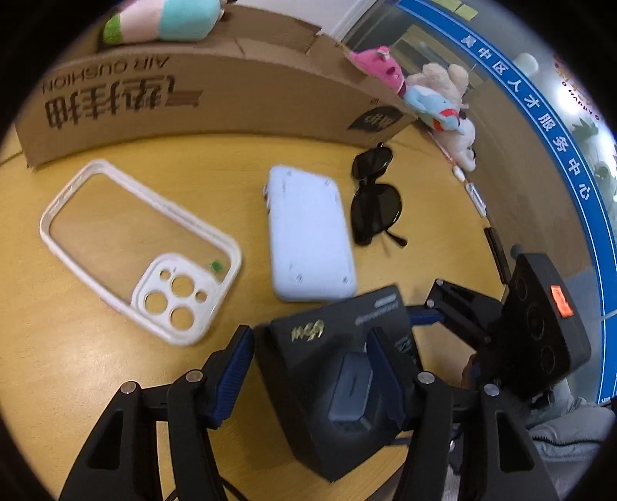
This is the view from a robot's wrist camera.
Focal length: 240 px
camera proximity the surface at column 329, row 132 vs the surface at column 214, row 402: surface at column 214, row 402
estimated depth of the cardboard box seen at column 216, row 96 (mm): 130
white power bank position in the image: column 311, row 241
